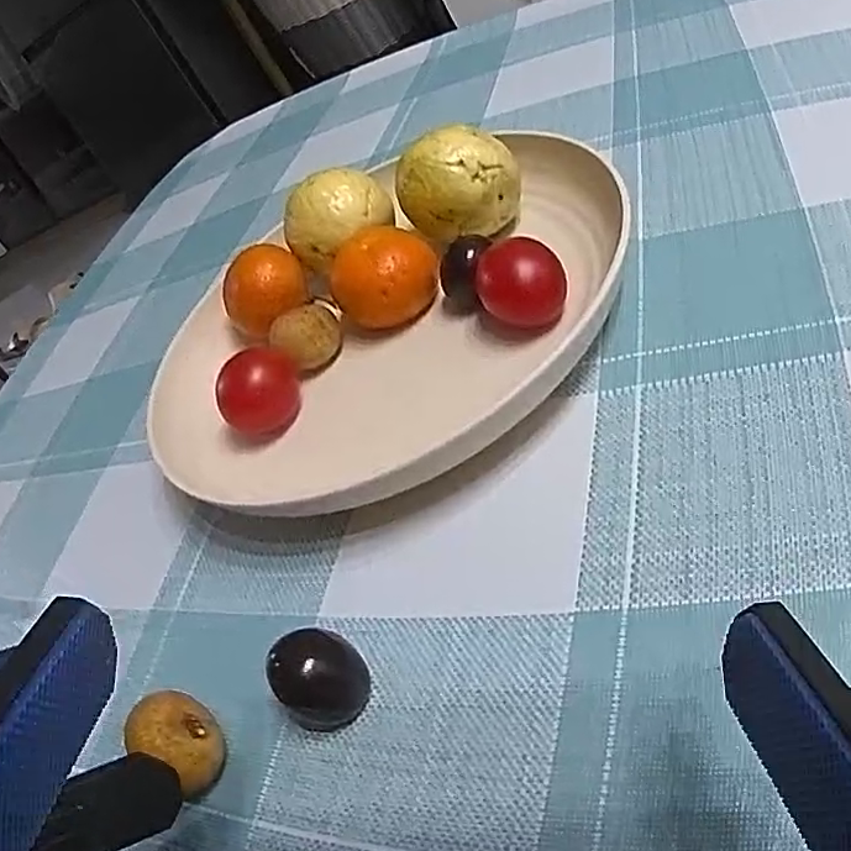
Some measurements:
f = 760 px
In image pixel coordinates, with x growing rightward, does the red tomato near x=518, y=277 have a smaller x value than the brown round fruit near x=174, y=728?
No

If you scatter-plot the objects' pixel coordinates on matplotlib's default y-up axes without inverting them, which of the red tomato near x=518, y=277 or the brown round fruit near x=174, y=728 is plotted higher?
The brown round fruit

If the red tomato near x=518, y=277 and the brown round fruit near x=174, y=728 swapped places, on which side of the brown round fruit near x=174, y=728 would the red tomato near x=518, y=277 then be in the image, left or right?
Left

